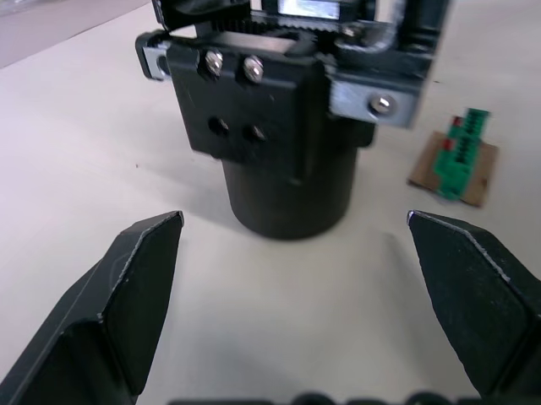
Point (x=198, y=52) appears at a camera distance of 7.7 cm.
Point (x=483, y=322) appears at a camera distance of 6.7 cm.
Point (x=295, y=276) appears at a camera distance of 11.4 cm.
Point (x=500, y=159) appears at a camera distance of 15.2 cm.
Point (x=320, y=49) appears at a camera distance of 8.0 cm.
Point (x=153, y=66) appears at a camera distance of 9.7 cm.
